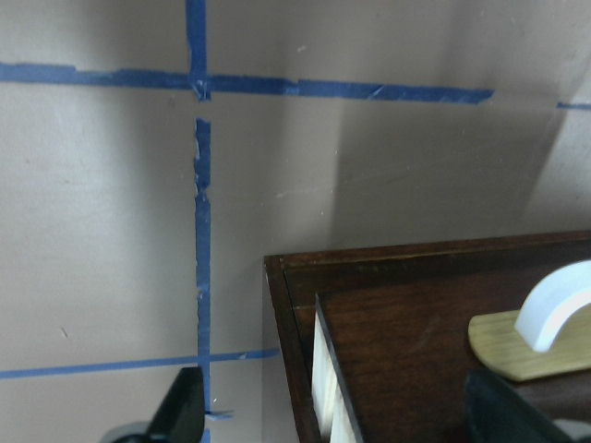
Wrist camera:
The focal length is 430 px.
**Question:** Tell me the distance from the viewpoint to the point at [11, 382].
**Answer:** Around 34.2 centimeters.

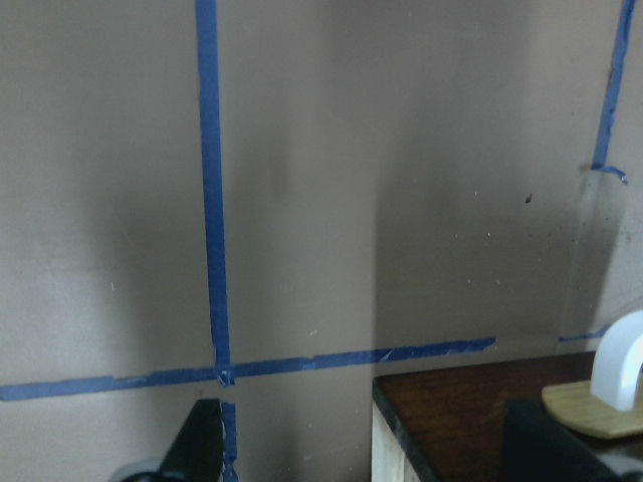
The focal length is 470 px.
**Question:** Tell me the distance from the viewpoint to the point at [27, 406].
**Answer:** Around 26.4 centimeters.

